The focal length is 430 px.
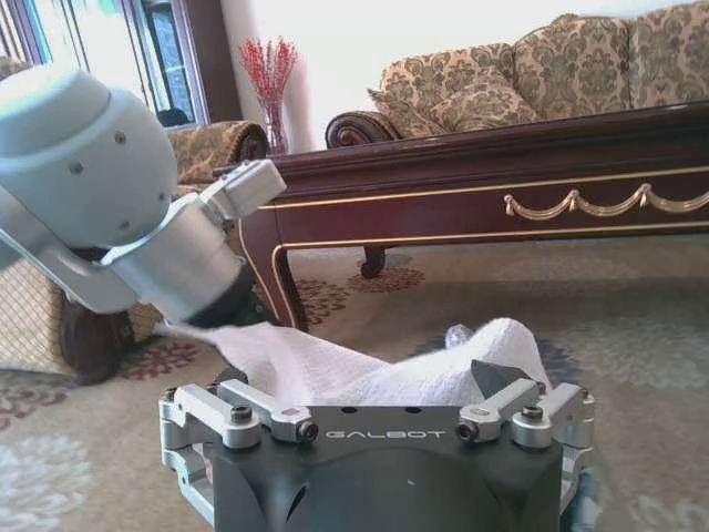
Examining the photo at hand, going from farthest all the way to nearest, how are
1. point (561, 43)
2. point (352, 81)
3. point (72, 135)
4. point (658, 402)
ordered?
point (352, 81) > point (561, 43) > point (658, 402) > point (72, 135)

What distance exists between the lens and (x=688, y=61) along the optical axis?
1.985 m

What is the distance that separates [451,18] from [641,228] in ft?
7.620

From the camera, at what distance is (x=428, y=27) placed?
2.633 m

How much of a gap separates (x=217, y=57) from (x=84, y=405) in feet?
8.625

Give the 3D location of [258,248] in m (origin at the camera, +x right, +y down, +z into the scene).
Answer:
(-0.216, -0.048, 1.037)

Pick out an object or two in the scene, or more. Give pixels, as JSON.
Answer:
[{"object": "paper", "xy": [367, 367]}]

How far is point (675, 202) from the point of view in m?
0.724

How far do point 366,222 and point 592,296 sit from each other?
775 mm

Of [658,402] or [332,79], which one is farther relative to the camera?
[332,79]

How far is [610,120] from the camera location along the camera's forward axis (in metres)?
0.692

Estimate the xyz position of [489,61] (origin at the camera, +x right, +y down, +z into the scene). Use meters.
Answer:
(0.744, -1.106, 2.297)

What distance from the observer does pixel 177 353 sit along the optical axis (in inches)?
49.76

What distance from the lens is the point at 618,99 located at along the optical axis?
2.127 m

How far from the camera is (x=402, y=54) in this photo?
8.950 ft

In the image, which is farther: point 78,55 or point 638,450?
point 78,55

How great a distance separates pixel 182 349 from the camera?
128.7 centimetres

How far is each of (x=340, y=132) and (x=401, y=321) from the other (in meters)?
1.151
